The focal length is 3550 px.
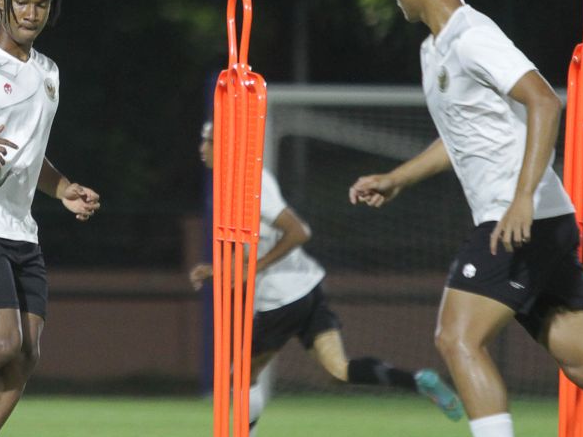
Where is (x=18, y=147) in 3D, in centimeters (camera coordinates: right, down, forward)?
(-102, -27, 1329)

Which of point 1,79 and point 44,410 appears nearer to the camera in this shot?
point 1,79

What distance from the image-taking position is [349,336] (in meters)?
32.6

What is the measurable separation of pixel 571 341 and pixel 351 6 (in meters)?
26.0

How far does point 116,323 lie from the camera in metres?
34.0

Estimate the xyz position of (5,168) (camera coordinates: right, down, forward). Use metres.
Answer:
(-1.07, -0.19, 13.23)

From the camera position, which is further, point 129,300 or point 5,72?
point 129,300

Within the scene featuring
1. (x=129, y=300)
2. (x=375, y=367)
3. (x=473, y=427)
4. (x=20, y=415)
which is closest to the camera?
(x=473, y=427)

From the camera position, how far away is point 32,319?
13562mm

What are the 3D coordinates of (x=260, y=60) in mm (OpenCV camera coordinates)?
(-419, -2137, 48071)

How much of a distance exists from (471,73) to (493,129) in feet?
0.82

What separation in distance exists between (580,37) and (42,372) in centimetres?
634

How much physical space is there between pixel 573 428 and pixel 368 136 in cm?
2164

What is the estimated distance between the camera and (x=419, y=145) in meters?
33.5

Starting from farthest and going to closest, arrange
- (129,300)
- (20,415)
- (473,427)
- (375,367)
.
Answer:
(129,300) → (20,415) → (375,367) → (473,427)

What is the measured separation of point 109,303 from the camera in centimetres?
3396

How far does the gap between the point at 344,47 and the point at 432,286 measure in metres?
7.42

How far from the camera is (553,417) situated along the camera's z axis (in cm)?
2760

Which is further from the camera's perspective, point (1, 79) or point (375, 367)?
point (375, 367)

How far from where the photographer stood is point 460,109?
11.9 metres

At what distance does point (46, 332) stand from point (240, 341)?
65.1 feet

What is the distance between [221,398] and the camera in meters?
14.3

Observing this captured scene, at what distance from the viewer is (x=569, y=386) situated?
41.4 ft
